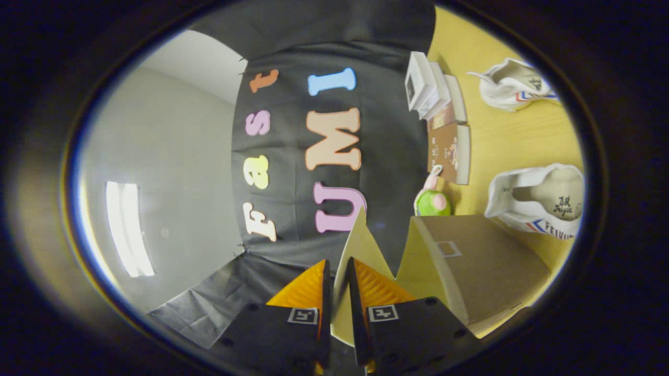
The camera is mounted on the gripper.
How far from the camera would you say pixel 254,249 is? A rough figure will do.
Roughly 1.31 metres from the viewpoint.
Estimate the distance between the camera and pixel 263,262. A rough figure will do.
About 1.20 metres from the camera.
Less than 2 metres from the camera: is that where pixel 422,127 is? Answer yes or no.
yes
